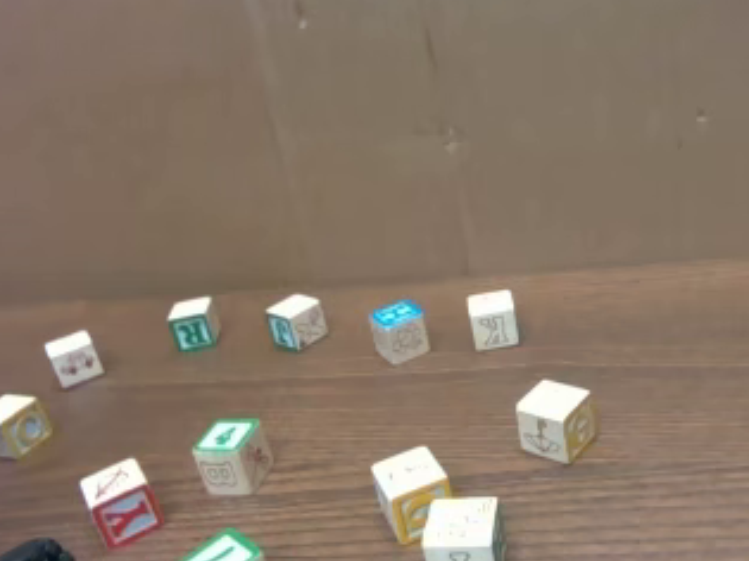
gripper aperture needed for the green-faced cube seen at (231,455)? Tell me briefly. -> Around 4.2 centimetres across.
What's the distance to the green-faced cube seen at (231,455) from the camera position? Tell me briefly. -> Estimated at 41.7 centimetres.
